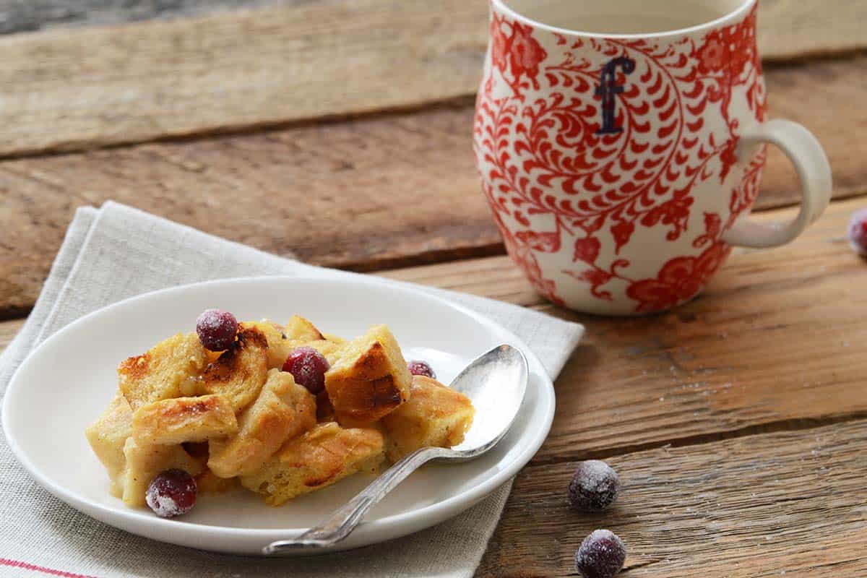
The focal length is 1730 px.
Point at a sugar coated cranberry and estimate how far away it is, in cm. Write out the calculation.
Position in the image: (593, 486)
Edge pixels: (577, 509), (607, 464)
Apparent size = sqrt((607 - 577)^2 + (509 - 464)^2) = 54 px
Actual size: about 1.6 cm
Depth = focal length * actual size / apparent size = 1730 * 1.6 / 54 = 51.3 cm
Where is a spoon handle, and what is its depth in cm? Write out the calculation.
Position in the image: (357, 504)
Edge pixels: (264, 553), (447, 449)
Apparent size = sqrt((447 - 264)^2 + (553 - 449)^2) = 210 px
Actual size: about 5.8 cm
Depth = focal length * actual size / apparent size = 1730 * 5.8 / 210 = 47.8 cm
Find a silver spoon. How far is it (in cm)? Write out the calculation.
Position in the image: (488, 402)
Edge pixels: (264, 553), (524, 368)
Apparent size = sqrt((524 - 264)^2 + (553 - 368)^2) = 319 px
Actual size: about 9.8 cm
Depth = focal length * actual size / apparent size = 1730 * 9.8 / 319 = 53.1 cm
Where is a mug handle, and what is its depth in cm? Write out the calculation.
Position in the image: (806, 176)
Edge pixels: (770, 246), (803, 126)
Apparent size = sqrt((803 - 770)^2 + (246 - 126)^2) = 124 px
Actual size: about 4.3 cm
Depth = focal length * actual size / apparent size = 1730 * 4.3 / 124 = 60.0 cm
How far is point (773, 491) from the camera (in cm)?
53.1
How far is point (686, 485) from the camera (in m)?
0.535
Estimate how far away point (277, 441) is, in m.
0.495
